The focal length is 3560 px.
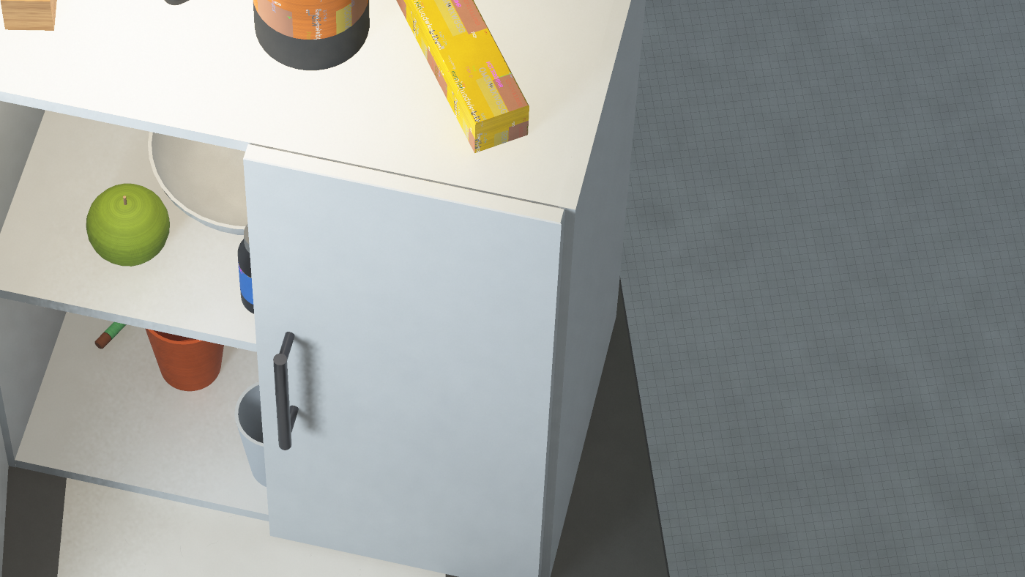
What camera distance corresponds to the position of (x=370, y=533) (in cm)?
311.5

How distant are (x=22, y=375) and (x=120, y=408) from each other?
110 mm

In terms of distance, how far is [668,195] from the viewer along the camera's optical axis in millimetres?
4490

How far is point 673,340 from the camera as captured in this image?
4.38 meters

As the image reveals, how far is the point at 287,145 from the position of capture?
8.734 feet

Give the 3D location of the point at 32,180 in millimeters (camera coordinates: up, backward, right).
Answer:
(91, -2992, -403)

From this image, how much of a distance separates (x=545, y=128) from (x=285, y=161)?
0.643 ft

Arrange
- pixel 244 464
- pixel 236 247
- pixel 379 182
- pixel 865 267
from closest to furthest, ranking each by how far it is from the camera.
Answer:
pixel 379 182
pixel 236 247
pixel 244 464
pixel 865 267

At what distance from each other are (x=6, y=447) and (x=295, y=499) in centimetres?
27.5

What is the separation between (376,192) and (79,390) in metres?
0.66

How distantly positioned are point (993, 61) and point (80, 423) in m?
1.78

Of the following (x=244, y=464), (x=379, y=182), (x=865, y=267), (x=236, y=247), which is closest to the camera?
(x=379, y=182)

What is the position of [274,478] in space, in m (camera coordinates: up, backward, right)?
(-0.164, -3.069, -0.205)

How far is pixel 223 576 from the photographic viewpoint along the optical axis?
123.74 inches

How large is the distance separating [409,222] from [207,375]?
0.58 metres

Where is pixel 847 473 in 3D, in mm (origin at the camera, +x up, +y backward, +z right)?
(-222, -4284, 403)

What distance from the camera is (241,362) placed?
3.25m

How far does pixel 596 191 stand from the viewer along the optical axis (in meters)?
2.79

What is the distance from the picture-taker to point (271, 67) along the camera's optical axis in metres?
2.70

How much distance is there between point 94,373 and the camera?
10.614ft

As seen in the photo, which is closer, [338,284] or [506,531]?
[338,284]

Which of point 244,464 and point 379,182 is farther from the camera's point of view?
point 244,464

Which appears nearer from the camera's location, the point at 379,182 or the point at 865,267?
the point at 379,182
